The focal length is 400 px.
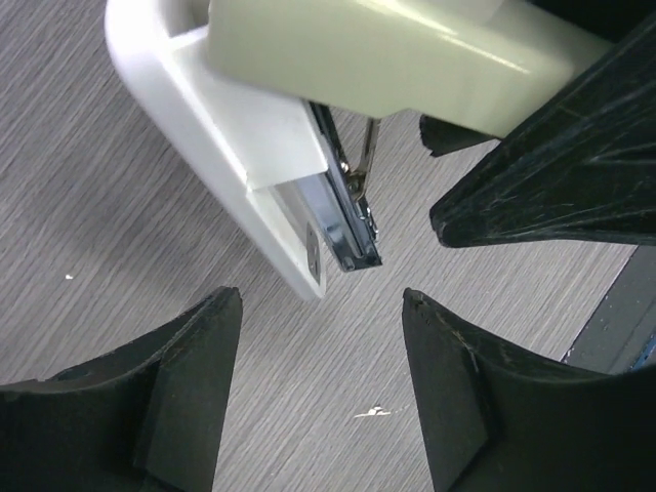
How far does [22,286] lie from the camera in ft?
0.63

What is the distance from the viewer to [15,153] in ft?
0.61

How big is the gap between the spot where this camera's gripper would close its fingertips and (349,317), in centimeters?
9.3

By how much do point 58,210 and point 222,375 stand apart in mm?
133

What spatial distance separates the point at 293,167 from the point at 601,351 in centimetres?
30.6

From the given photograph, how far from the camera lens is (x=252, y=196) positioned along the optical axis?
0.287 ft

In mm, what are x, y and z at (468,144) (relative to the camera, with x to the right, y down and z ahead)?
(42, -31, 121)

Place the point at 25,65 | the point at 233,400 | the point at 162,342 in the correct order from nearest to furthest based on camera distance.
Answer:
the point at 162,342, the point at 25,65, the point at 233,400

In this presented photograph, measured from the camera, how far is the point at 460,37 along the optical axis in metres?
0.07

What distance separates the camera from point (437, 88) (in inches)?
2.79

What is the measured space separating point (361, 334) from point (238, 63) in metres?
0.20

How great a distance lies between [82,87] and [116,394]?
0.18 metres

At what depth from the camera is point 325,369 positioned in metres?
0.24

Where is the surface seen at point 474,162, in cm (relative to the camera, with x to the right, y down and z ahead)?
(9.0, -5.3, 24.9)

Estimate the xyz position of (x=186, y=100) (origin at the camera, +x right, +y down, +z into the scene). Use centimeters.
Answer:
(-2.5, -2.6, 7.0)

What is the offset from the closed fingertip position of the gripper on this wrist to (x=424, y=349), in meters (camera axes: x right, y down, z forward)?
(0.032, 0.011, -0.031)

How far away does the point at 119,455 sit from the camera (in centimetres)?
6.3

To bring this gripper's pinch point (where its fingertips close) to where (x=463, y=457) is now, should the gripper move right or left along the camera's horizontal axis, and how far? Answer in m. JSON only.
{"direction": "right", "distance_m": 0.033}

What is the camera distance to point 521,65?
0.07m

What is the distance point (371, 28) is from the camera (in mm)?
63

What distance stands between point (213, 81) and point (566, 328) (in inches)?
11.63

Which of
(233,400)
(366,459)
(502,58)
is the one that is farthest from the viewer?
(366,459)

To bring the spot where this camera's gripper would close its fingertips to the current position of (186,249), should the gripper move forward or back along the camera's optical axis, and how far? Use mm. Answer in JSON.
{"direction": "forward", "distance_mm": 61}

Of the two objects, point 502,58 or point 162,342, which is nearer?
point 502,58

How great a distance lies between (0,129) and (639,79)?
23.6 cm

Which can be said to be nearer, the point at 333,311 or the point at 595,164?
the point at 595,164

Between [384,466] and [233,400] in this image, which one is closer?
[233,400]
